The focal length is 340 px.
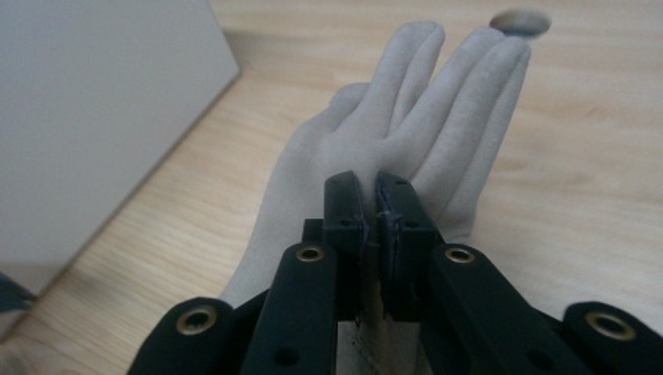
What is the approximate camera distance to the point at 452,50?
0.301 metres

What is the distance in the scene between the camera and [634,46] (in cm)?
26.3

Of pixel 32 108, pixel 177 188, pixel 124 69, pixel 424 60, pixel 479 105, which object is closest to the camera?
pixel 479 105

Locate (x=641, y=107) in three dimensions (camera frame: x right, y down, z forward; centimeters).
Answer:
(21.0, -5.4, 22.8)

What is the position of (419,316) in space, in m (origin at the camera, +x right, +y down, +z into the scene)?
(0.019, 0.028, 0.073)

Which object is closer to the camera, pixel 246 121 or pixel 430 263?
pixel 430 263

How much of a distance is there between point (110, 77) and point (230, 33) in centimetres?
19.9

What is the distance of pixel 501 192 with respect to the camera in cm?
21.1

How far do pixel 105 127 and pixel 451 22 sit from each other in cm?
31.3

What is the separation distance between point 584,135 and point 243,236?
0.237 m

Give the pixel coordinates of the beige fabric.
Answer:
(422, 117)

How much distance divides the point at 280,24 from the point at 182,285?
30.5 centimetres

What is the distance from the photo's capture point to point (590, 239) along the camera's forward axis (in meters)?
0.184

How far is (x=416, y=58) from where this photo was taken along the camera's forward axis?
0.515ft

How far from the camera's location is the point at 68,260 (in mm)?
237

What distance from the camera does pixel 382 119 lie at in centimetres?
13.0

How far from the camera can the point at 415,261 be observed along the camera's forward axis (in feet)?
0.243

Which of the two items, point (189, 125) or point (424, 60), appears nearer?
point (424, 60)
